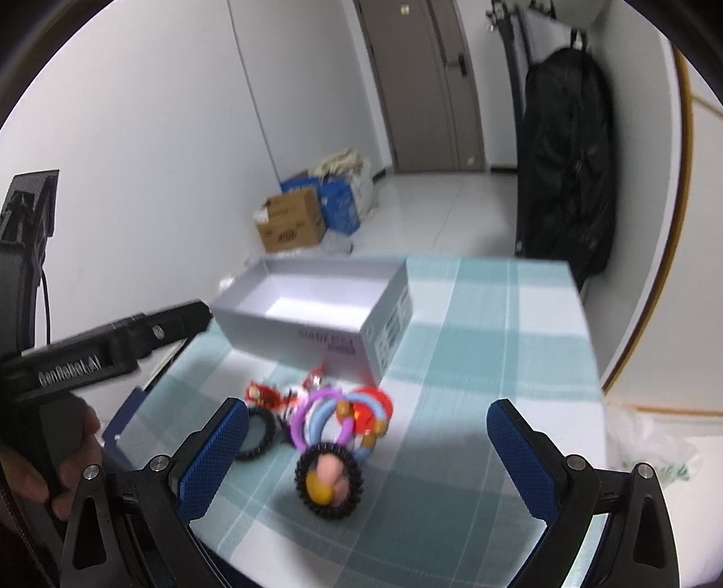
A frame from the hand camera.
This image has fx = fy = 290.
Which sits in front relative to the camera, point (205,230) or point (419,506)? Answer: point (419,506)
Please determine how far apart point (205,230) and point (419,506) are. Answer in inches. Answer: 46.1 inches
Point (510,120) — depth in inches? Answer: 68.6 inches
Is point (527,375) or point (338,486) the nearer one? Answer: point (338,486)
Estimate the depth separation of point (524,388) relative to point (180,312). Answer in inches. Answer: 2.3 inches
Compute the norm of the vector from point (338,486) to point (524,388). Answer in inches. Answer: 5.8 inches
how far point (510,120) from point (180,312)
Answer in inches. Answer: 98.0 inches
